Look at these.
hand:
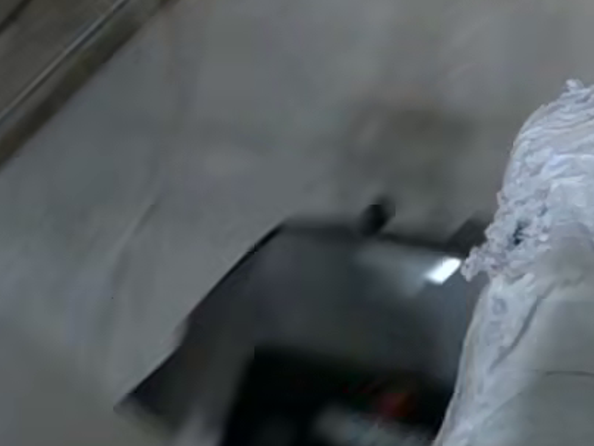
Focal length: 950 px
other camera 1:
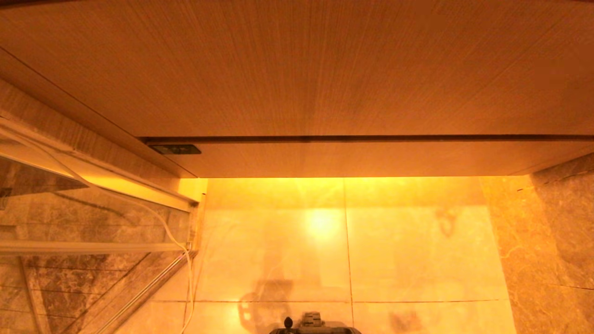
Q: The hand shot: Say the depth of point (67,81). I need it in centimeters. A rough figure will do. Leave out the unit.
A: 117
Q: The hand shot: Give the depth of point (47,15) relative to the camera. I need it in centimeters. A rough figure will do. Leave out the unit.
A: 117
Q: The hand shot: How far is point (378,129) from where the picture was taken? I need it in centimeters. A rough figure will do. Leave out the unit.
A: 98
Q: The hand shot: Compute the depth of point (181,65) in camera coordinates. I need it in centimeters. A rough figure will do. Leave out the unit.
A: 110
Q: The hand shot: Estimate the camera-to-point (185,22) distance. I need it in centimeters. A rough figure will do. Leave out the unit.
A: 110
